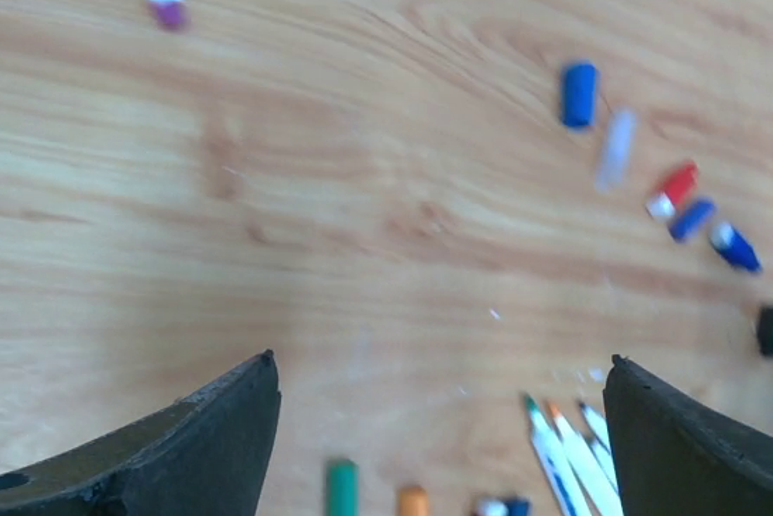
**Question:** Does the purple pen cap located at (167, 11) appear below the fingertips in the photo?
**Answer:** no

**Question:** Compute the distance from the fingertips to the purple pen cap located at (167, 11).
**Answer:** 18 centimetres

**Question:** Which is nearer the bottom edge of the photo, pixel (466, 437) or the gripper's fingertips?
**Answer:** pixel (466, 437)

